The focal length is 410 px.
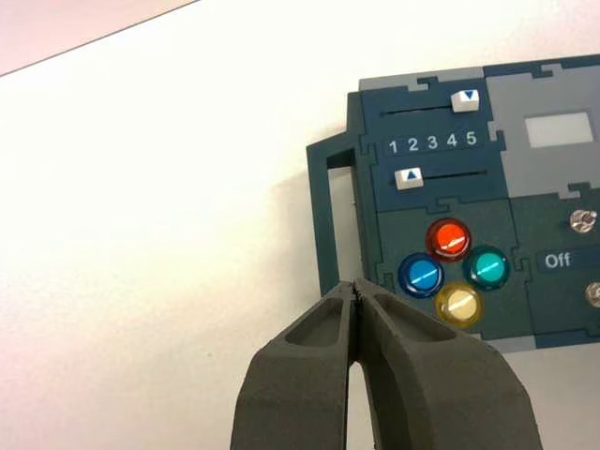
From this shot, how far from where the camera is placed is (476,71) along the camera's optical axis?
0.31 metres

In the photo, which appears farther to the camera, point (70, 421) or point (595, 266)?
point (70, 421)

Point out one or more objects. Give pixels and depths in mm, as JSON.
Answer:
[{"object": "red button", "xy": [449, 239], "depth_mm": 281}, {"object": "blue button", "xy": [419, 275], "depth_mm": 279}]

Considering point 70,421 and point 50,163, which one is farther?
point 50,163

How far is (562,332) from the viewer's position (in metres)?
0.27

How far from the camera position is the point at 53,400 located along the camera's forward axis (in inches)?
14.94

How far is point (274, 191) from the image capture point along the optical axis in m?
0.40

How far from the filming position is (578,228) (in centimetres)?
28.2

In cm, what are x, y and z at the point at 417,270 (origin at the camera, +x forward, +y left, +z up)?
(27.9, -8.3, -3.2)

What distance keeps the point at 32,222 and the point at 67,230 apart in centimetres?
3.8

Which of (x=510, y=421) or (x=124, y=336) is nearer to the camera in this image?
(x=510, y=421)

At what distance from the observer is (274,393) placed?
7.1 cm

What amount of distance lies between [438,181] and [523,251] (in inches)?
3.13

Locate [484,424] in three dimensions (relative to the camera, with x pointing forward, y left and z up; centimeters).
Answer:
(6.7, -3.2, -3.4)

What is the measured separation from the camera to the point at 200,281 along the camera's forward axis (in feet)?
1.27

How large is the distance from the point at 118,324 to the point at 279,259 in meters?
0.16

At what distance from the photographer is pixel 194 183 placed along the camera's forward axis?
0.41m

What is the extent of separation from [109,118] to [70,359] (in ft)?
0.78
